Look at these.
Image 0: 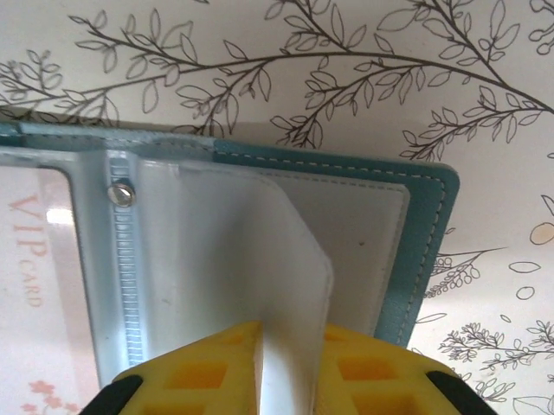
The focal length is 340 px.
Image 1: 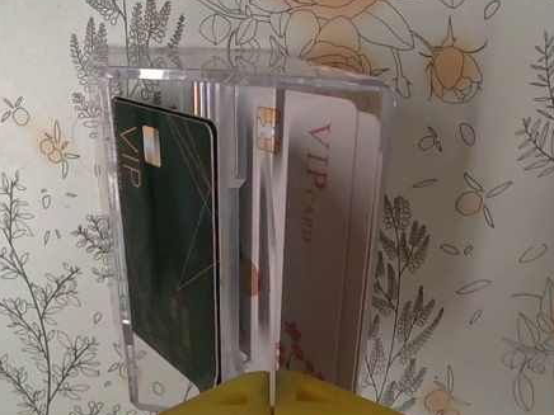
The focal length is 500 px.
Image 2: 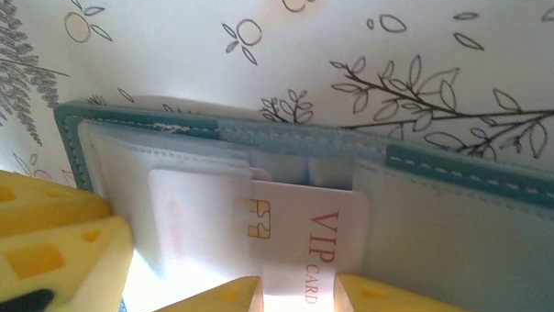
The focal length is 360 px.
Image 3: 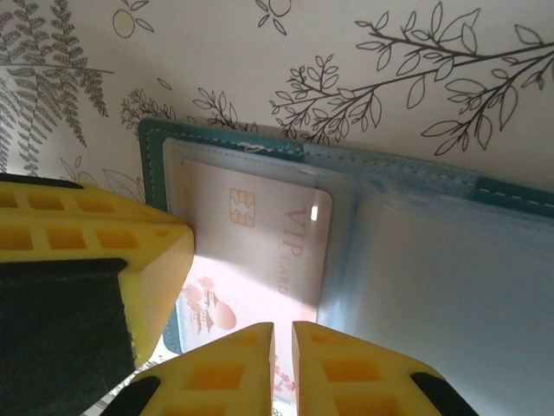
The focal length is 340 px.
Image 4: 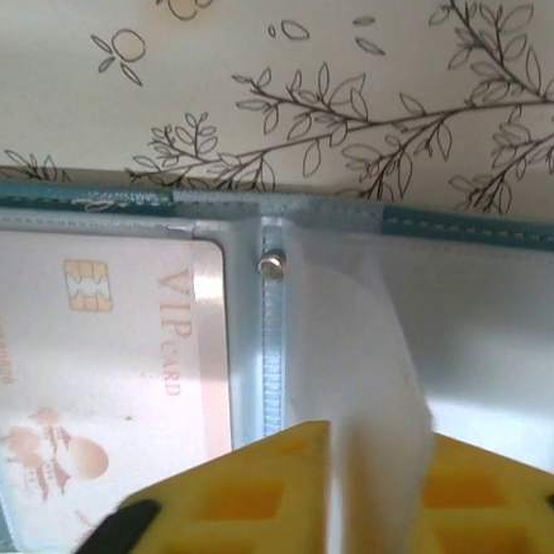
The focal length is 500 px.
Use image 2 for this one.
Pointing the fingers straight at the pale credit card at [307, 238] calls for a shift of 0.1 inches to the right and 0.5 inches up.
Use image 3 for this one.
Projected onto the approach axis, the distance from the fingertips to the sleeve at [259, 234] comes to 0.8 inches.
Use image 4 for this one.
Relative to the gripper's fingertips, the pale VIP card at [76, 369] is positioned 2.3 inches to the left, 0.1 inches up and 0.7 inches forward.
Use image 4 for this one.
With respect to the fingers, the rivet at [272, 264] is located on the left.
